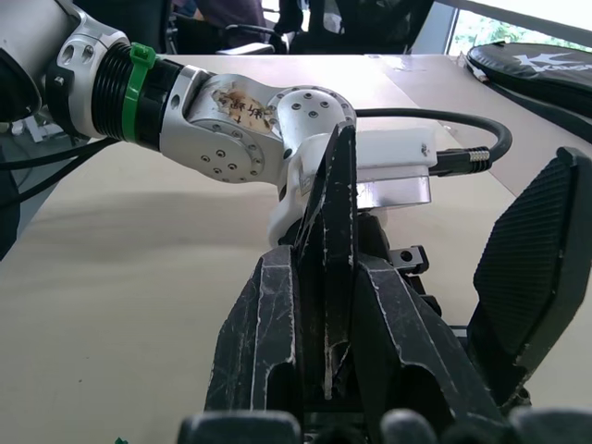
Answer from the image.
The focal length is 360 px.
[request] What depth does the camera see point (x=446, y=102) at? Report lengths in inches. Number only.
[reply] 19.5
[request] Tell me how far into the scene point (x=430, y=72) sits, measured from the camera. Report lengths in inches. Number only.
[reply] 24.2
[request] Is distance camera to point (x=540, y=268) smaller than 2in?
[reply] no
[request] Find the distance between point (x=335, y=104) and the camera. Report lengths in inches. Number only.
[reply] 8.2
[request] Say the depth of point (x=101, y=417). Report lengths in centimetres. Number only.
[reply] 14.9
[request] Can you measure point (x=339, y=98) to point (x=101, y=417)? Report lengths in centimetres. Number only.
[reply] 19.8
